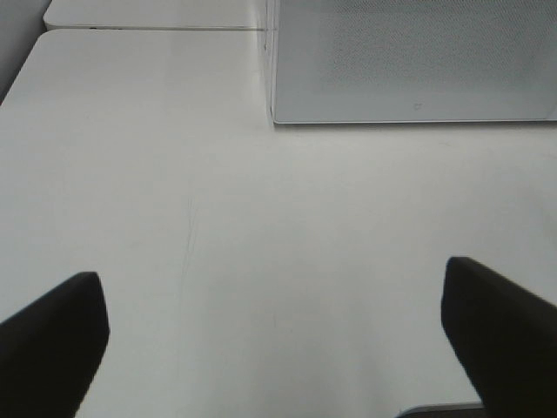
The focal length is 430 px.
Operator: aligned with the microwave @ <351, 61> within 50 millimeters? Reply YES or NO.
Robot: NO.
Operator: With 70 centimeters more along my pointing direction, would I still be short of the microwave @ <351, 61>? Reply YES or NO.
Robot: NO.
